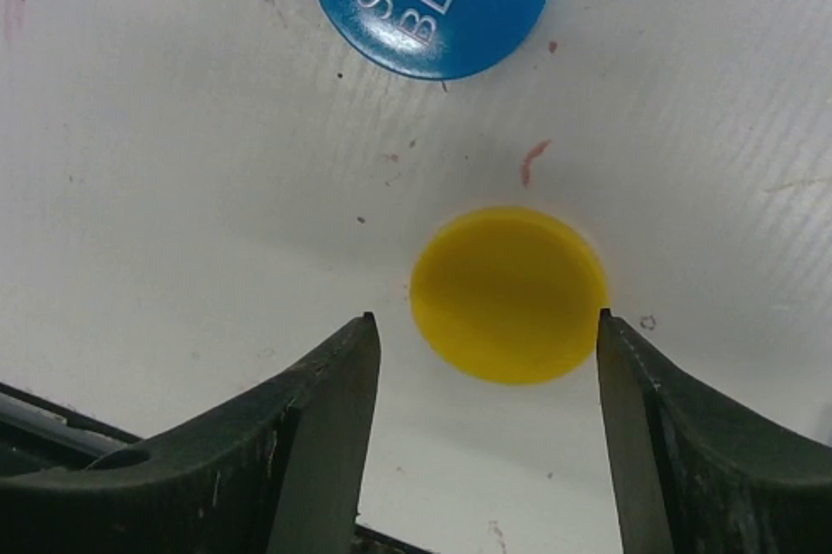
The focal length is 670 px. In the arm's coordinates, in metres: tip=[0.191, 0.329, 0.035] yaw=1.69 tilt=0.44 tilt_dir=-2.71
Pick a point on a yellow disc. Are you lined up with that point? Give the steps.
Yellow disc: at (507, 285)
Going straight down, the gripper lands at: (500, 295)
Offset right in the picture ≈ 0.001 m
Offset up in the picture ≈ 0.003 m
Picture right, in the arm's axes = (cos(yaw), sin(yaw)) = (cos(1.69), sin(1.69)) = (-0.119, 0.993)
Picture up, in the arm's axes = (-sin(yaw), cos(yaw)) = (-0.993, -0.119)
Move = offset right * picture right + offset up * picture up = 0.001 * (-0.119, 0.993) + 0.003 * (-0.993, -0.119) = (-0.003, 0.001) m
Goal = tip + move = (0.191, 0.329) + (-0.003, 0.001) = (0.188, 0.330) m
Length of the move = sqrt((-0.003)^2 + 0.001^2) = 0.003 m
Lined up (within 0.02 m)? 0.003 < 0.02, so yes
